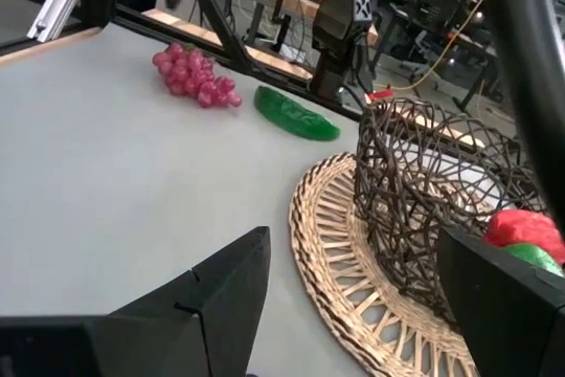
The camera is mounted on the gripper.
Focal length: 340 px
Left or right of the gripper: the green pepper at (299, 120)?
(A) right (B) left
(B)
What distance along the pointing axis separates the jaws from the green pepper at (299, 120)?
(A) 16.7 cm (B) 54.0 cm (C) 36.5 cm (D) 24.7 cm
(C)
